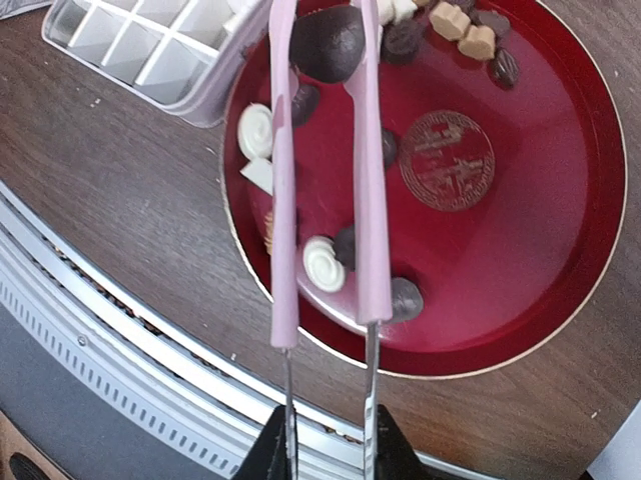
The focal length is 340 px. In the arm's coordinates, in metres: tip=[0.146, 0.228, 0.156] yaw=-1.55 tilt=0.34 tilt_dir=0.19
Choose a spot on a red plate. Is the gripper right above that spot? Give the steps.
Red plate: at (506, 180)
Where the gripper would land: (342, 298)
Offset right in the picture ≈ 0.121 m
Offset up in the picture ≈ 0.083 m
Picture right, in the arm's axes = (cos(yaw), sin(yaw)) = (cos(-1.55), sin(-1.55)) = (0.021, -1.000)
Picture up, in the arm's axes = (-sin(yaw), cos(yaw)) = (1.000, 0.021)
Move = offset right × picture right + offset up × picture up = 0.121 × (0.021, -1.000) + 0.083 × (1.000, 0.021) = (0.086, -0.119) m
Goal = tip + move = (0.146, 0.228) + (0.086, -0.119) = (0.232, 0.109) m
Length of the move = √(0.086² + (-0.119)²) = 0.147 m
Lined up (within 0.02 m)? 0.147 ≥ 0.02, so no
